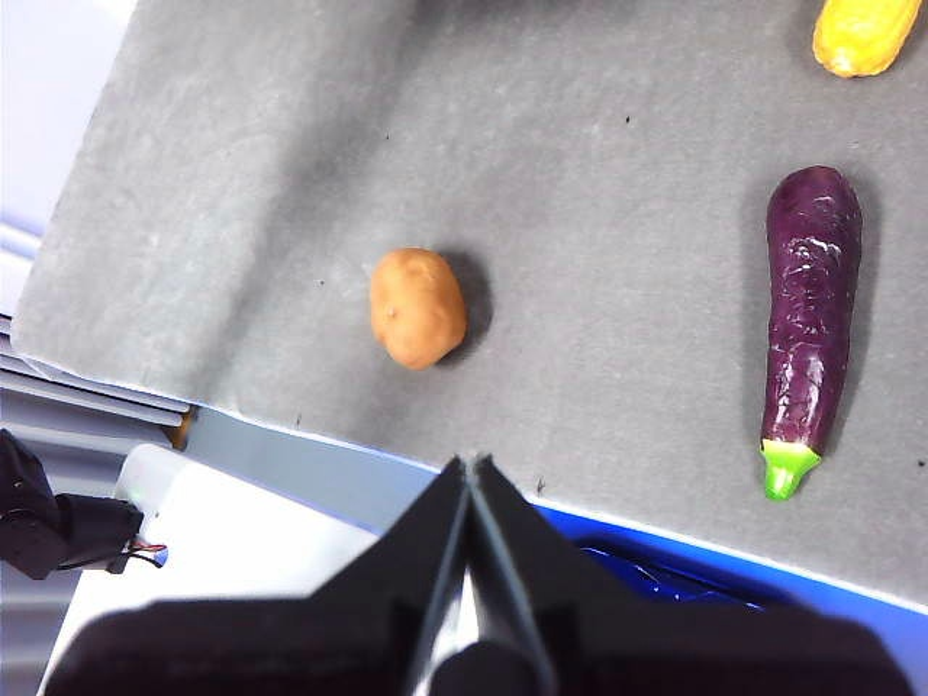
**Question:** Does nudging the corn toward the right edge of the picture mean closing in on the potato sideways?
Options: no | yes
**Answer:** no

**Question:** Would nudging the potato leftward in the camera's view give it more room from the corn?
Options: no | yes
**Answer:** yes

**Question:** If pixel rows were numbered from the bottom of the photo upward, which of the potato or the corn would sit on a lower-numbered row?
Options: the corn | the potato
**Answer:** the potato

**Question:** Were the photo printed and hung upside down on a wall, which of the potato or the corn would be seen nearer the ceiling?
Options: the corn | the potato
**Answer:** the potato

